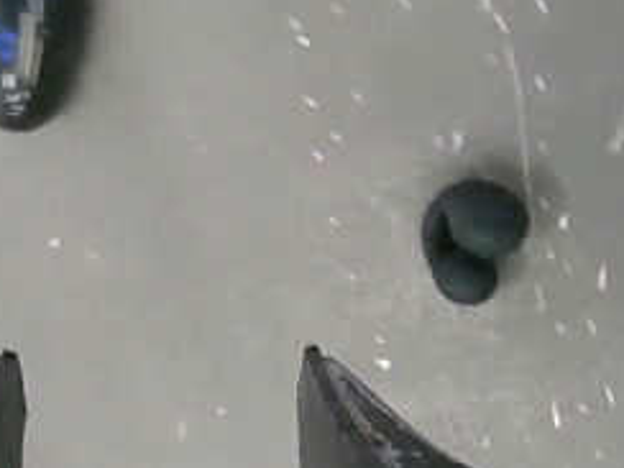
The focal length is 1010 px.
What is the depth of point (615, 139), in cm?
19.4
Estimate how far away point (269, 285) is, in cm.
25.5
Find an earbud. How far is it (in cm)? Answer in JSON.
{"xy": [474, 226], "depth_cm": 20.5}
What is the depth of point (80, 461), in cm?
31.8
